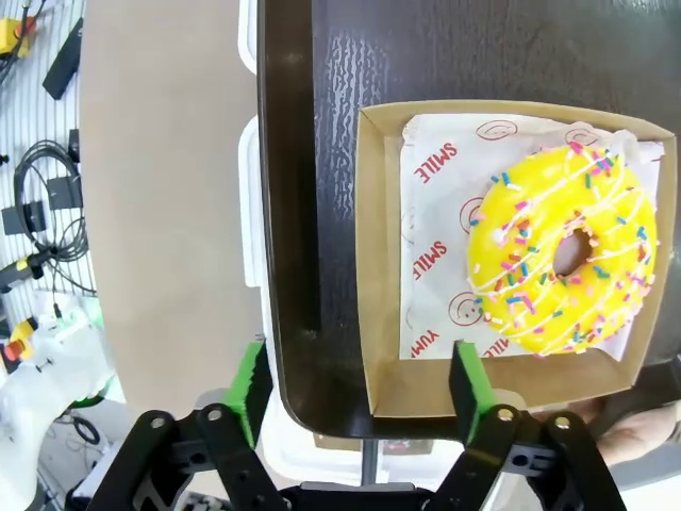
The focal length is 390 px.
In terms of distance from the camera, by what margin does the spot at (78, 392) exceed the spot at (211, 363)? (in meters) Leave out the unit. 0.098
Which is more close to camera, the spot at (61, 357) or the spot at (153, 68)? spot at (153, 68)
Depth comparison between the spot at (532, 454) and the spot at (30, 225): which is farther? spot at (30, 225)
If I drew a straight line from the spot at (518, 447) to the spot at (61, 357), how long would it be? (in meters) Leave out the unit. 0.712
Depth estimate for the spot at (518, 447), please. (in meters) Leave out the unit. 0.086
Give me the direct distance from the spot at (211, 363) to the spot at (30, 225). (in meters) Leave out the unit. 0.516
What's the 3D distance the spot at (532, 454) to the spot at (153, 68)? (in meters) Leave out the unit. 0.470
